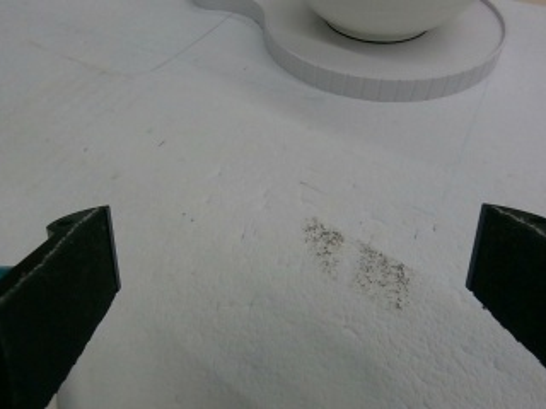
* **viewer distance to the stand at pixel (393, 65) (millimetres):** 232
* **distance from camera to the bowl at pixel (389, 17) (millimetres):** 219
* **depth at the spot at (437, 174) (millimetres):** 192
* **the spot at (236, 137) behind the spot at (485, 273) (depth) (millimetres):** 122
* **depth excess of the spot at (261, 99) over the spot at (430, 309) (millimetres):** 85
